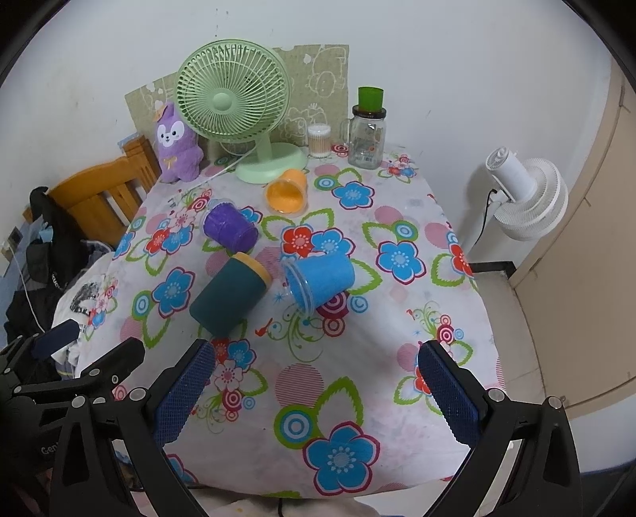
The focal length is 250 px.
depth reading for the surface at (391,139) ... 60 centimeters
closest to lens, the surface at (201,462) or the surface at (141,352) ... the surface at (141,352)
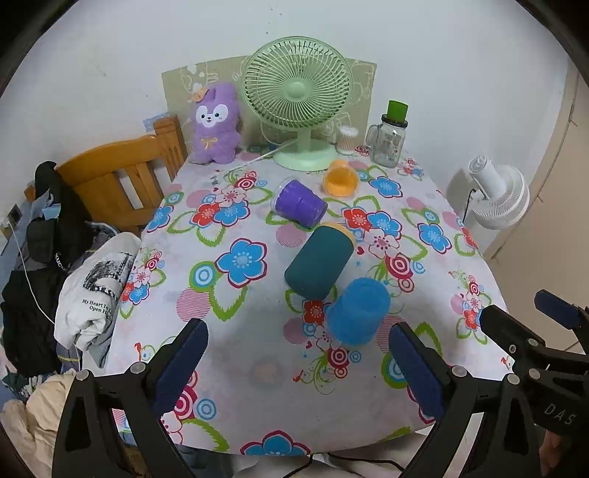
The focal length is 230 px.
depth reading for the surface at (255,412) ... 22 centimeters
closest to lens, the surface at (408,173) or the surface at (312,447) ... the surface at (312,447)
